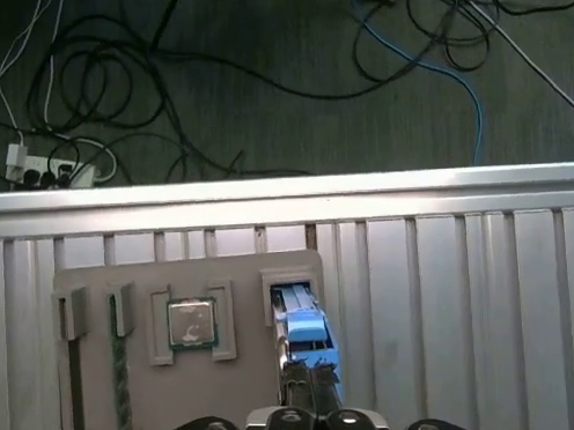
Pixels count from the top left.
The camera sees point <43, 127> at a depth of 1.169 meters.
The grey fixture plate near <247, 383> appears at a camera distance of 0.350 meters.
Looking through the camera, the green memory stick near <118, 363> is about 0.328 meters away.
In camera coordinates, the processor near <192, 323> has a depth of 0.337 meters.
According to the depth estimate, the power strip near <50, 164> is 1.152 meters from the camera.
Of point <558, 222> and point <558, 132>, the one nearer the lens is point <558, 222>.
